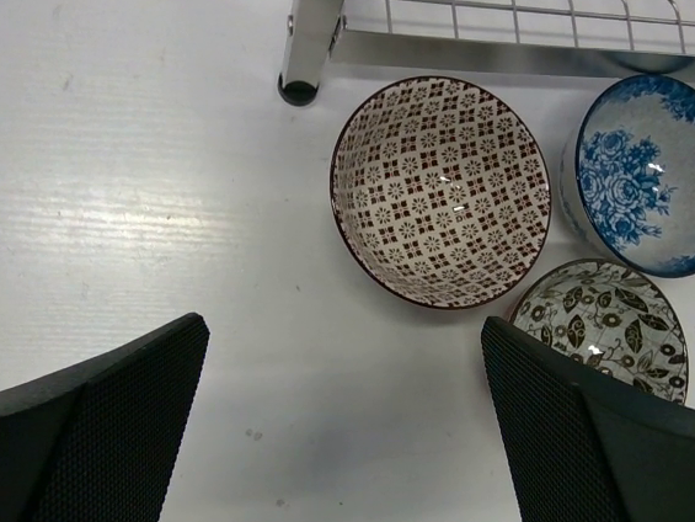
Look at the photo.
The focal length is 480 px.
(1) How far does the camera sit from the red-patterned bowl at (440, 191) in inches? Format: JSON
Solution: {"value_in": 11.0}
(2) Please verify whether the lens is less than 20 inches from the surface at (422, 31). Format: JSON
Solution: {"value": true}
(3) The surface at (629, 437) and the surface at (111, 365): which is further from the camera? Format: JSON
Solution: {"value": "surface at (111, 365)"}
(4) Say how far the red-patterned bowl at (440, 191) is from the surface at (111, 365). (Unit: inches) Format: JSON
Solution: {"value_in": 8.5}
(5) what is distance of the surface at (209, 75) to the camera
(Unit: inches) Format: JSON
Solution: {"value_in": 10.8}
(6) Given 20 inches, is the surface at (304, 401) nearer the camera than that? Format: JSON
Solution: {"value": true}
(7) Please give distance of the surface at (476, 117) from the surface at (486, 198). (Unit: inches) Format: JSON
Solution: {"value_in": 1.8}
